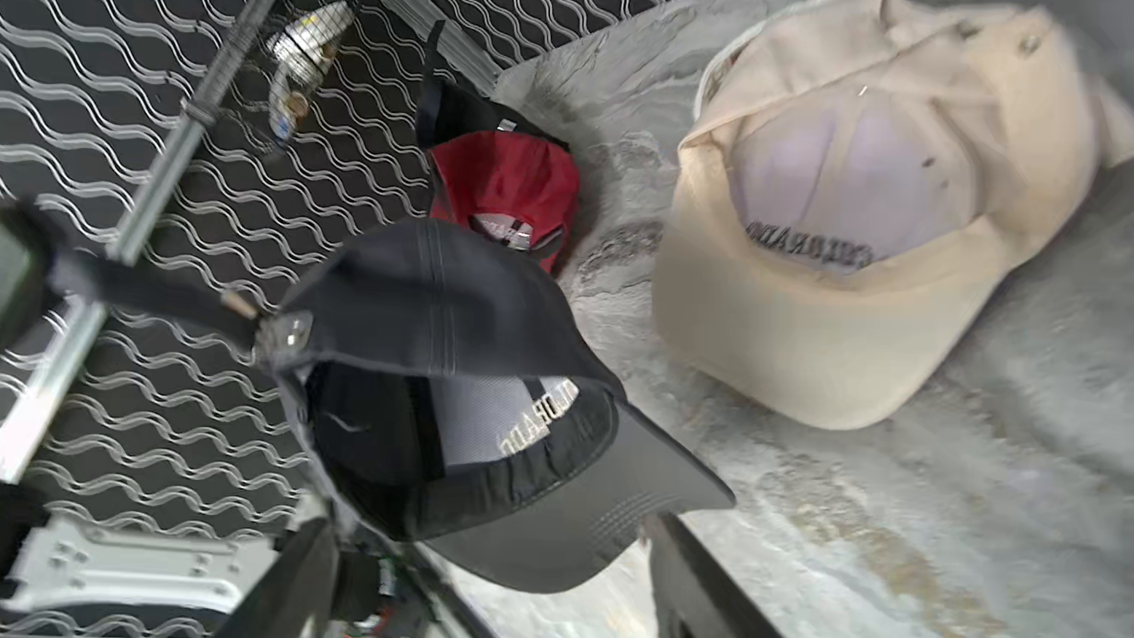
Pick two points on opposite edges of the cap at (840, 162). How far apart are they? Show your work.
Real size ≈ 22.1 cm
Edges: (723, 50), (985, 301)
Size in pixels = √((985 − 723)² + (301 − 50)²) = 363 px
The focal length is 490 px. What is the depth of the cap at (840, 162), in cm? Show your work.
Depth = focal length × real size / size in pixels = 490 × 22.1 / 363 = 29.8 cm
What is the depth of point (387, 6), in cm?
87.5
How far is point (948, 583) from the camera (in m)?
0.261
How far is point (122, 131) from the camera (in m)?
0.645
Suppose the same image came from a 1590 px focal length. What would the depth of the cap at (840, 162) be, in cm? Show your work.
Depth = focal length × real size / size in pixels = 1590 × 22.1 / 363 = 96.8 cm
